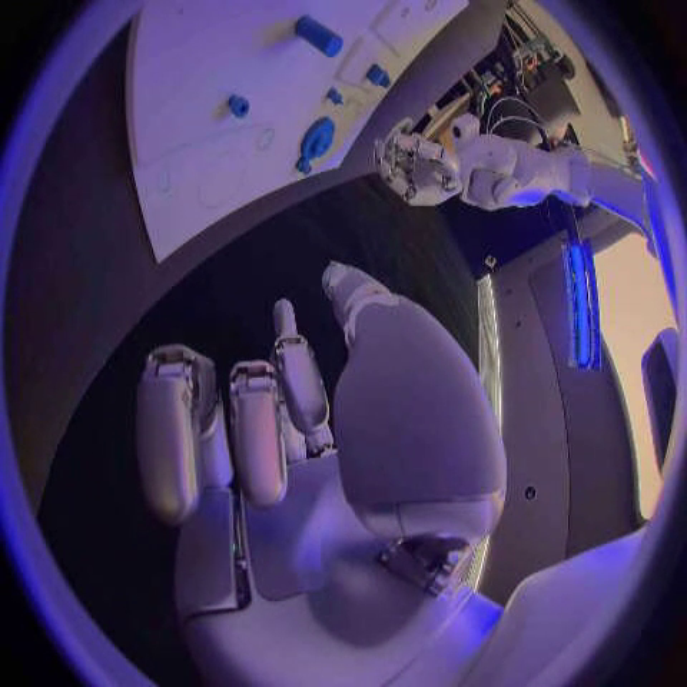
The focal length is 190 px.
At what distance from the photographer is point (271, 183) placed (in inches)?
9.62

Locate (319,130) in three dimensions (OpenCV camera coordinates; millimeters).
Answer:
(-25, -237, 206)

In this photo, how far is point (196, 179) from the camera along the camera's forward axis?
130 mm

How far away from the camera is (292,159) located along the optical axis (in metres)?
0.23

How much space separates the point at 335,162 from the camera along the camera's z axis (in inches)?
13.69

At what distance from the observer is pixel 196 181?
0.431ft

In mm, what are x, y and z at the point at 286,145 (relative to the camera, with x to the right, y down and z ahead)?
(-68, -209, 198)

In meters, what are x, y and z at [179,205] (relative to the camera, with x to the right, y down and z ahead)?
(-0.158, -0.110, 0.134)

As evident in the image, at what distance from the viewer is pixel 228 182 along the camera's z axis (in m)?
0.17

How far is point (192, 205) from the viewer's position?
14.9 cm

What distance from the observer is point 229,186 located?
0.584 feet

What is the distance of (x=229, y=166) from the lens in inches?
6.08
